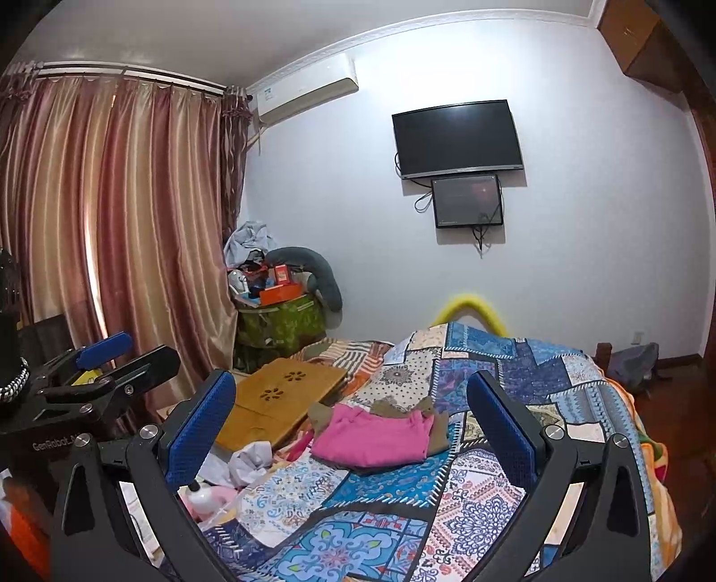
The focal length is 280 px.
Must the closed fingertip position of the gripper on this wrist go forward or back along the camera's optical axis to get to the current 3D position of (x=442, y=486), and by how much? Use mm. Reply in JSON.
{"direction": "forward", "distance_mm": 206}

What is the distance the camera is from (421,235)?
1.60 meters

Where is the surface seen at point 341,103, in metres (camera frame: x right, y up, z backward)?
(-0.055, 1.366, -1.608)

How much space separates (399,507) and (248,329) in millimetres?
1639

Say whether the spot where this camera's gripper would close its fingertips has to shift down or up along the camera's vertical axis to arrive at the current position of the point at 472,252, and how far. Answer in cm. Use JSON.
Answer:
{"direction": "up", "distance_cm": 29.5}

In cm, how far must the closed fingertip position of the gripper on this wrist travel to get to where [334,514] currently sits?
36.1

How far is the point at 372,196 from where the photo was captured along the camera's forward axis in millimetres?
1682

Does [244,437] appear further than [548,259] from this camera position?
No

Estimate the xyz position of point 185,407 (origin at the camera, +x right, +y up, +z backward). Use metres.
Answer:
(-0.064, -0.043, -0.088)

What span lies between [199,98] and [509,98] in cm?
226.9

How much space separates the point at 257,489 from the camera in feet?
1.26

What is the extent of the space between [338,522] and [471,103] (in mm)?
1841

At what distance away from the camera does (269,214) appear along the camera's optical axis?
2.08m

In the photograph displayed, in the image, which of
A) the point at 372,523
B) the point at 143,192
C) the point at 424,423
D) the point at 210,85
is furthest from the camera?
the point at 210,85

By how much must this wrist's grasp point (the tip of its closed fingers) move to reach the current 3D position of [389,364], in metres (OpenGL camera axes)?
(0.128, -0.184, -0.752)

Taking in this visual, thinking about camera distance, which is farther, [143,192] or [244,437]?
[143,192]

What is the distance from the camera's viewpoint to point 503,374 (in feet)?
2.29

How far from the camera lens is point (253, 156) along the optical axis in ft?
6.72

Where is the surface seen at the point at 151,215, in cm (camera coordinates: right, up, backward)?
(-121.8, 50.4, -132.4)

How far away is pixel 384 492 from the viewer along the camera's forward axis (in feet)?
1.16

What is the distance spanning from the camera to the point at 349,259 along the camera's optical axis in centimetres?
185.1

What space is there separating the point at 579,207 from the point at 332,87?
1750 millimetres

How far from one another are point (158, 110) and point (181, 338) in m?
1.61

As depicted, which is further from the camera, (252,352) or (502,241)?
(252,352)

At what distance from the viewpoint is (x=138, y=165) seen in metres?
1.21

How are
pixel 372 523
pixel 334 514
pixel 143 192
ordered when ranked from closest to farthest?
pixel 372 523 → pixel 334 514 → pixel 143 192

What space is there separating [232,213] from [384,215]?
1199mm
